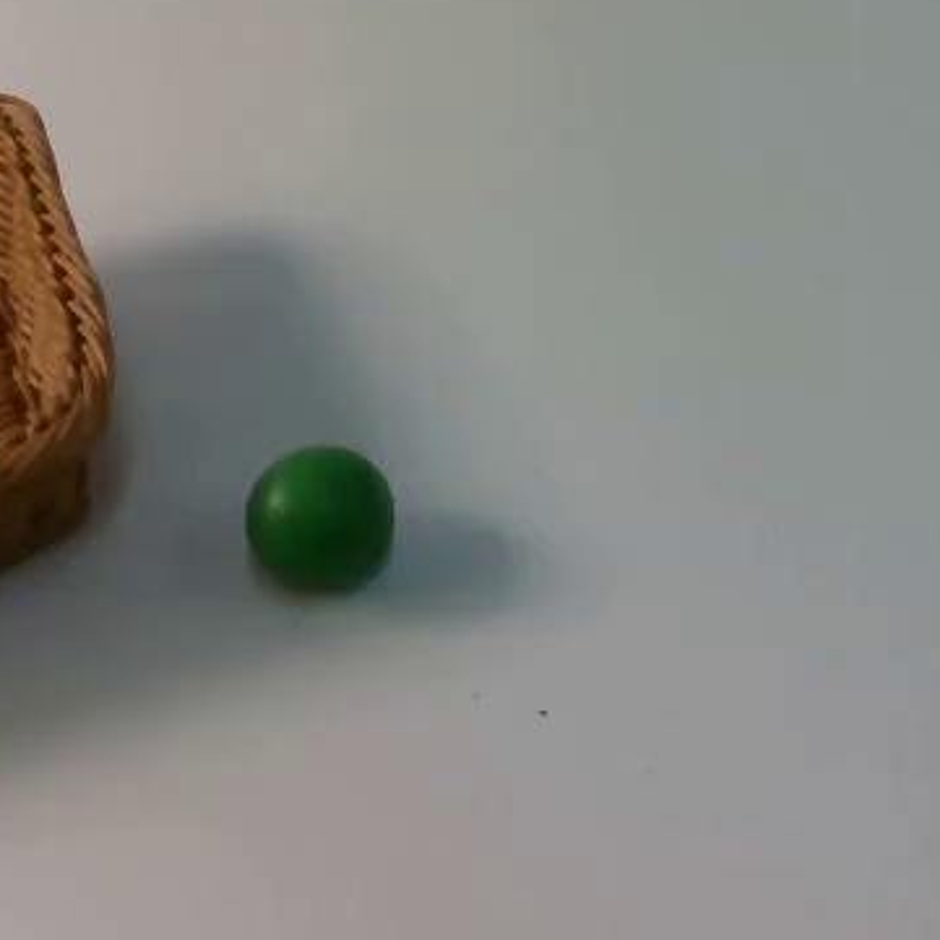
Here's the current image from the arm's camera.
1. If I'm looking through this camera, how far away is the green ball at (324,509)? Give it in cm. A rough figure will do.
About 47 centimeters
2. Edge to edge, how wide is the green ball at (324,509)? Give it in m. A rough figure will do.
About 0.04 meters
